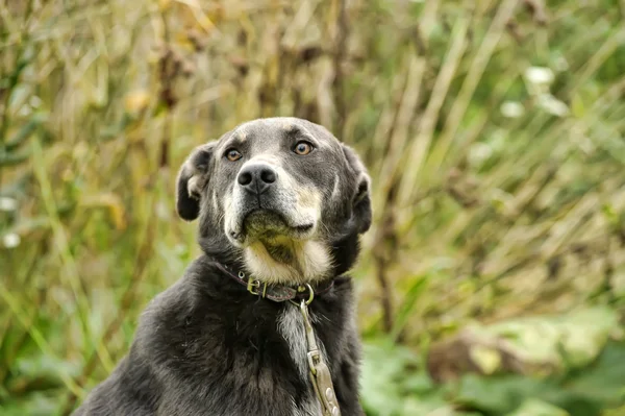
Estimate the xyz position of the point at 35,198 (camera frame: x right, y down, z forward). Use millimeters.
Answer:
(-1876, -64, 9930)

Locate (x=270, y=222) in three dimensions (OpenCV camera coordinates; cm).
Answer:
(-16, 6, 556)

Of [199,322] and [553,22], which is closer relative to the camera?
[199,322]

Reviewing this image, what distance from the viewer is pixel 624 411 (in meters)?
7.99

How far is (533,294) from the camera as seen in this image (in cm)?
1115

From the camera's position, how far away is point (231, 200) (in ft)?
18.5

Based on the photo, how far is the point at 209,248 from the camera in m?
6.07

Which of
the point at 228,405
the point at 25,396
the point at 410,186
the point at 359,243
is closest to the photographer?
the point at 228,405

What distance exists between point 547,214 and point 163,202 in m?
3.57

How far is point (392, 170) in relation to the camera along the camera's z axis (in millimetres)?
10570

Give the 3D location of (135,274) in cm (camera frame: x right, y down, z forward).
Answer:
(-105, 40, 869)

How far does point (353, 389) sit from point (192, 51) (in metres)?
3.42

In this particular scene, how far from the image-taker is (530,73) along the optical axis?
9.36m

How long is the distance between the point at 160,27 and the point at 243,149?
2.81m

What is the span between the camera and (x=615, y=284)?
10.7 metres

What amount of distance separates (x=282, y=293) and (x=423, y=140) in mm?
5443

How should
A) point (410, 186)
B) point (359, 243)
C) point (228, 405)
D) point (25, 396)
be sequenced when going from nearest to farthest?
point (228, 405) → point (359, 243) → point (25, 396) → point (410, 186)

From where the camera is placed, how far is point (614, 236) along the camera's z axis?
10.4 meters

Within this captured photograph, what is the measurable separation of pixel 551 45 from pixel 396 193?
9.47 feet

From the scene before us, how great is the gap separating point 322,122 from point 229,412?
18.0ft

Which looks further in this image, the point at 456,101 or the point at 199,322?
the point at 456,101

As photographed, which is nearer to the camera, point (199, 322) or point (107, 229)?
point (199, 322)

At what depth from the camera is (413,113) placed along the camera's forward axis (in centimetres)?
1112
